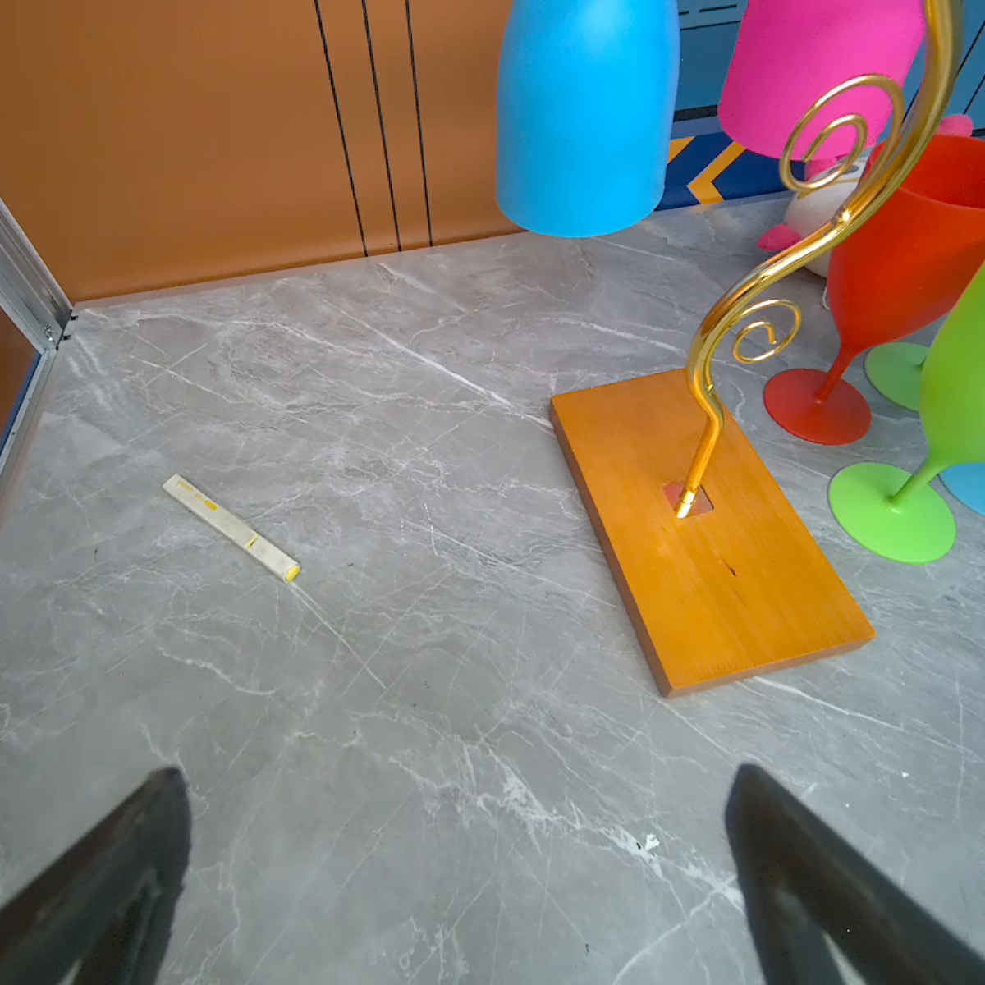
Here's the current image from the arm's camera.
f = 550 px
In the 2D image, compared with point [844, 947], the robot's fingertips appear higher.
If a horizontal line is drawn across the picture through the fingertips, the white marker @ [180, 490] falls above it.
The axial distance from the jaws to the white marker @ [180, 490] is 30 cm.
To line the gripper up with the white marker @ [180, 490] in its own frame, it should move 20 cm left and 10 cm down.
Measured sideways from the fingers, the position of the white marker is 20 cm left.
